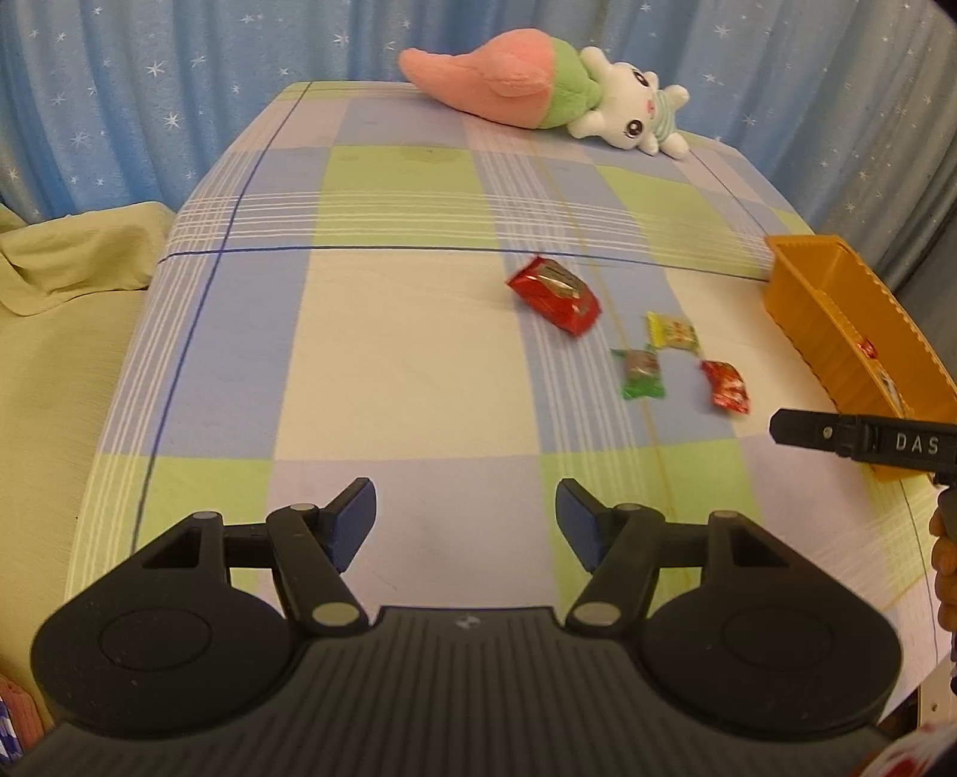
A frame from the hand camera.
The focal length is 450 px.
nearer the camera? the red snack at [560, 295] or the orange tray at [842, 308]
The red snack.
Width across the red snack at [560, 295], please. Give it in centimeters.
3.4 cm.
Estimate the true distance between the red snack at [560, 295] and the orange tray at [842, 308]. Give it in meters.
0.401 m.
